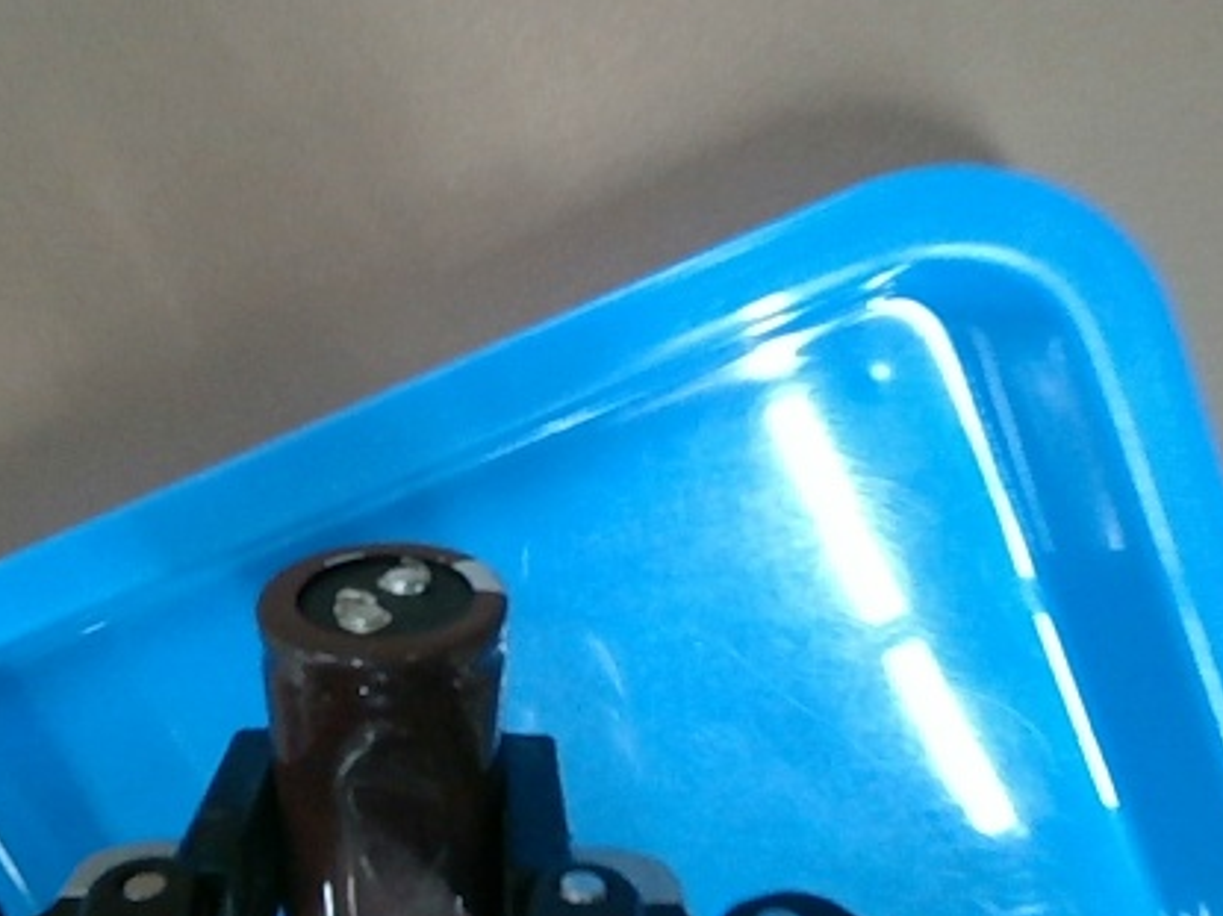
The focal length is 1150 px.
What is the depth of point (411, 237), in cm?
20.3
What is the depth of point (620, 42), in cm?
19.3
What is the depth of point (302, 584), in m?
0.140
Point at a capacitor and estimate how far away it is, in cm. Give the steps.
Pixel: (387, 820)
Edge pixels: (281, 811), (499, 811)
Span in pixels = 499 - 281 = 218 px
Actual span ≈ 2.6 cm
Distance from the camera = focal length * actual span / span in pixels = 1150 * 2.6 / 218 = 13.7 cm
